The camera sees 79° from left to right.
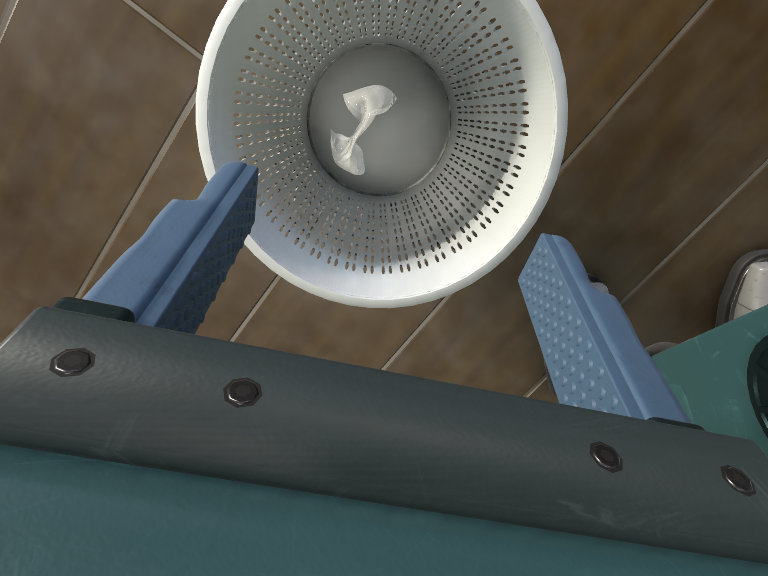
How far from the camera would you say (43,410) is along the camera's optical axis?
0.051 m

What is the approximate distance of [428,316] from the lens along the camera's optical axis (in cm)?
66.1

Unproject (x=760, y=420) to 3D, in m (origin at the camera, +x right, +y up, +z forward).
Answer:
(0.198, -0.070, 0.244)

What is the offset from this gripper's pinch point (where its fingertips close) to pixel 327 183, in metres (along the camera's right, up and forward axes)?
(-0.072, 0.105, 0.401)

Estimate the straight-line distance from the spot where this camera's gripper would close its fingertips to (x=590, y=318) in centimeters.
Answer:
6.5

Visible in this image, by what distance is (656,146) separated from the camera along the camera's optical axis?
1.901 ft

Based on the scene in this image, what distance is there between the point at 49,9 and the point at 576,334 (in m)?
0.657

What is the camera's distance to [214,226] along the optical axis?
0.110 metres

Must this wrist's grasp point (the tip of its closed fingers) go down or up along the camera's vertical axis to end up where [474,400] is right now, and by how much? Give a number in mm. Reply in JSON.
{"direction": "down", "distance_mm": 36}

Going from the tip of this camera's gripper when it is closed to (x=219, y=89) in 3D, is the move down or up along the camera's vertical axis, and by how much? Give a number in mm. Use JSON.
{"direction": "up", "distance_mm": 115}

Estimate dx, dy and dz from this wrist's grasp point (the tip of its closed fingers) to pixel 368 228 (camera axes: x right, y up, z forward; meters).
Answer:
(-0.021, 0.043, 0.337)

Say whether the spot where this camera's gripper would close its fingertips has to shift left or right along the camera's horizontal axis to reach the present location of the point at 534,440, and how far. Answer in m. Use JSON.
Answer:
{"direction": "right", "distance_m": 0.016}

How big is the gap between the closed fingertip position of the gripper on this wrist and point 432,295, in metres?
0.211

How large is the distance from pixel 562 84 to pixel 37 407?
33.1 cm

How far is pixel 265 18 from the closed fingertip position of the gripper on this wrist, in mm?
254

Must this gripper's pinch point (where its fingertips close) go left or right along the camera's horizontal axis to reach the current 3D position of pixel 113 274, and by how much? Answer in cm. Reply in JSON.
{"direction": "left", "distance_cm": 5.6}

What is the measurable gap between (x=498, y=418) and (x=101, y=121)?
2.109ft

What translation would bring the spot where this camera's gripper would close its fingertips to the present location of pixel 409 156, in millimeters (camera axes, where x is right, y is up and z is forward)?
(27, 143, 423)

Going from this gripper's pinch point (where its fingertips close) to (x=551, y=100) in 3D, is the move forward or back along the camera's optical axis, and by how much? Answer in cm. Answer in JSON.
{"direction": "forward", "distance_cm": 16.2}

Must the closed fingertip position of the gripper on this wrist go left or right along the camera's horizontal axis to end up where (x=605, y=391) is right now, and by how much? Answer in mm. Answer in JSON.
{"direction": "right", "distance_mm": 44}
